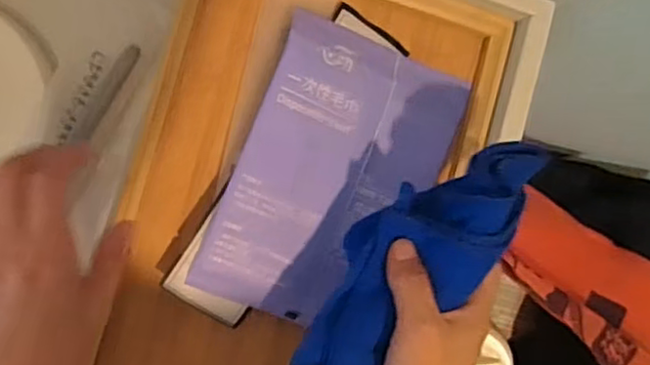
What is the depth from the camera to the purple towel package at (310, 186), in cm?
43.0
